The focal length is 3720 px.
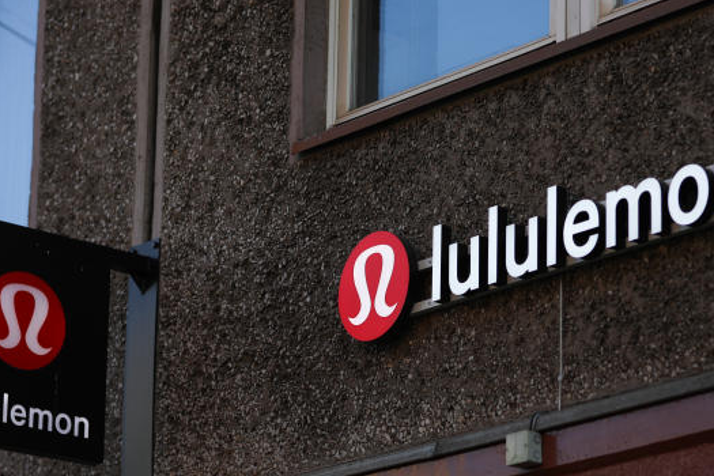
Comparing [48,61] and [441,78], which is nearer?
[441,78]

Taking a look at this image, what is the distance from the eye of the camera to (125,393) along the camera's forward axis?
14.1m

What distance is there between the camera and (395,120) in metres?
12.9

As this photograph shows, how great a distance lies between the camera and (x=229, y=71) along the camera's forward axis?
46.4ft

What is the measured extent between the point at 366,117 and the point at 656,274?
2.16 metres

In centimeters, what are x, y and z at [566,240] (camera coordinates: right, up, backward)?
(65, -1, -1153)

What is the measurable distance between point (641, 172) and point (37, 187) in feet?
15.4

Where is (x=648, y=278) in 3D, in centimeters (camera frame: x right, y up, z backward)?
(87, -12, -1115)

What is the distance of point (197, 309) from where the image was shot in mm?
13878

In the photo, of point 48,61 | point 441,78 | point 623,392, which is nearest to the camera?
point 623,392

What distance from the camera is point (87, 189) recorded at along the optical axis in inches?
593

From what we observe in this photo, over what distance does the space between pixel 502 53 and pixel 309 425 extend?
4.73 feet

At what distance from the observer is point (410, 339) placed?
487 inches

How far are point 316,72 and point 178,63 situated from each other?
0.95m

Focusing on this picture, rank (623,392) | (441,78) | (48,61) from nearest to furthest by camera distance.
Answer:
(623,392) → (441,78) → (48,61)

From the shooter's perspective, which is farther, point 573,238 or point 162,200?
point 162,200

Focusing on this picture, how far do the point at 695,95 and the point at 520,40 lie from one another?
67.4 inches

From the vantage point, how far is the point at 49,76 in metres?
15.7

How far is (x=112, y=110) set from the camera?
15.0 meters

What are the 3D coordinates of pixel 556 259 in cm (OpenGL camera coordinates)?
(62, -7, -1157)

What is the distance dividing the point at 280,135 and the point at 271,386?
1.03 m

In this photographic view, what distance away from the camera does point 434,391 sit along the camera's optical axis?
39.9 feet
